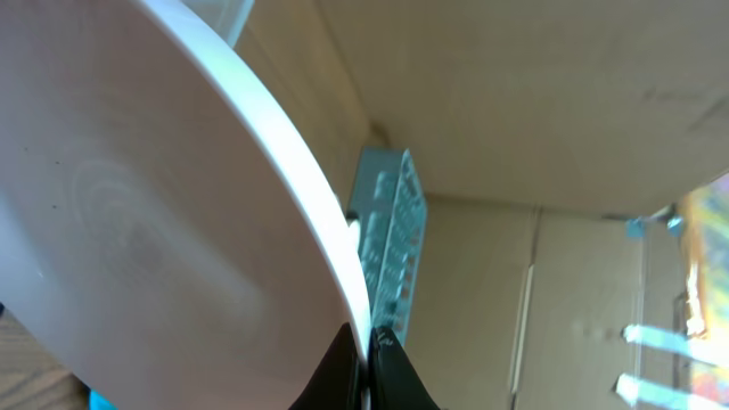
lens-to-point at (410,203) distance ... 43.9 inches
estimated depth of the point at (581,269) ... 45.1 inches
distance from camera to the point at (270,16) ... 18.2 inches
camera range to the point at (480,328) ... 46.6 inches
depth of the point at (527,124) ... 30.4 inches
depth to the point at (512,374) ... 44.5 inches
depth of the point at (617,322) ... 42.7 inches
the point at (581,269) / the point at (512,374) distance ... 15.4 inches
